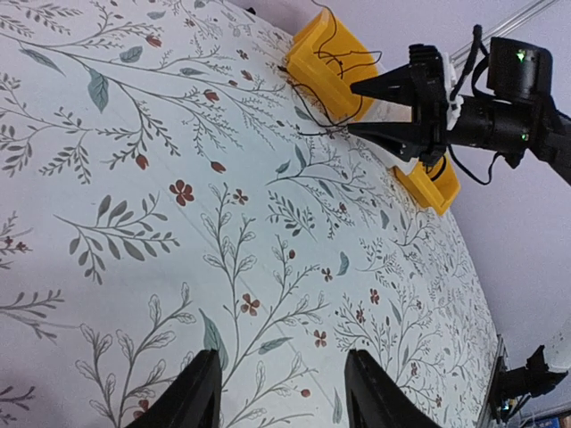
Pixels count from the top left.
The distance from the camera to the surface at column 338, row 153 is 14.0 inches.
The picture puts the surface at column 359, row 295 at a depth of 10.0 inches.
Seen from the camera, the surface at column 78, row 285 lies at a depth of 4.5 inches.
